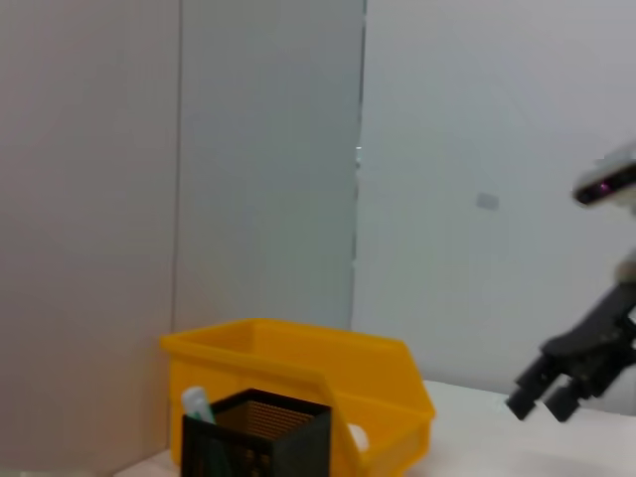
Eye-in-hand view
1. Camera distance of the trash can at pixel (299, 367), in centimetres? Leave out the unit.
47.0
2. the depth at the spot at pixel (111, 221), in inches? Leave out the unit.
20.3
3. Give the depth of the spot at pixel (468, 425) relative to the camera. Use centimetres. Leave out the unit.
70.0
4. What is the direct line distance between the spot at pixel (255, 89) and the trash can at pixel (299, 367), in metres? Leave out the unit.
0.347
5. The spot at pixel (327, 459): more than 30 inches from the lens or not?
no
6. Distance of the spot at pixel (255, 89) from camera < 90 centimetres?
yes
